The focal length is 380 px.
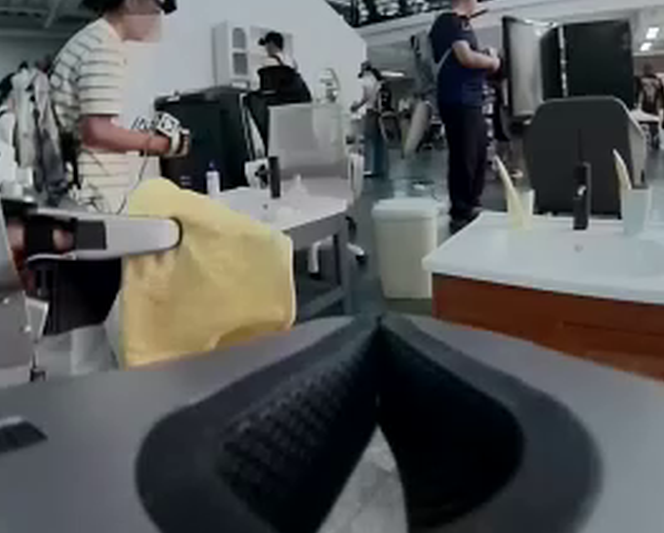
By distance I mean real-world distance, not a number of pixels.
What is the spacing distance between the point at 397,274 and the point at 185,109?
1.824 metres

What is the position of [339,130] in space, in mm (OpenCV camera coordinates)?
(34, -765, 2070)

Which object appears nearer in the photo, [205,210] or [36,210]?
[36,210]

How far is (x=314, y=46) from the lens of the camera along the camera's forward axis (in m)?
4.395

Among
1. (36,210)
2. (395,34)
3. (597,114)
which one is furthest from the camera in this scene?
(395,34)

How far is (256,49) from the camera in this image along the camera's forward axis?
367.1 centimetres

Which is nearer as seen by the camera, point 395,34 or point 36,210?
point 36,210

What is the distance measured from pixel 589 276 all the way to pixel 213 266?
699 mm

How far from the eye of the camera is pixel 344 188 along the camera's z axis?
1997 mm

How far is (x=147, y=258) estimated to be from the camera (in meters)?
0.289

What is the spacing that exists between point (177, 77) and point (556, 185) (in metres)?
3.318

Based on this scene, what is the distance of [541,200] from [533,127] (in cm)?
28.6

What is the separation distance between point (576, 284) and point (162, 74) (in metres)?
3.521

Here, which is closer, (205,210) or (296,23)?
(205,210)

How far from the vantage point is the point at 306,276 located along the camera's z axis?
186.6cm

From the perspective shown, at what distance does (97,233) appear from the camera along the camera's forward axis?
9.82 inches

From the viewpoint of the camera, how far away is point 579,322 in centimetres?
70.1

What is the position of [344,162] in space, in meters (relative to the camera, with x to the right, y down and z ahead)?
(0.065, -0.562, 2.050)

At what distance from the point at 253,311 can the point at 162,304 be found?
0.071m

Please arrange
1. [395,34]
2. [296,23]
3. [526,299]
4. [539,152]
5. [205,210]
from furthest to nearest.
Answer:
1. [395,34]
2. [296,23]
3. [539,152]
4. [526,299]
5. [205,210]

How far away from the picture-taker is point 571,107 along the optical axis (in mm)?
1047

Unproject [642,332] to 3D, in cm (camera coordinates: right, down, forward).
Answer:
(58.0, 17.0, 62.4)

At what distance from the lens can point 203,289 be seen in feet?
0.999
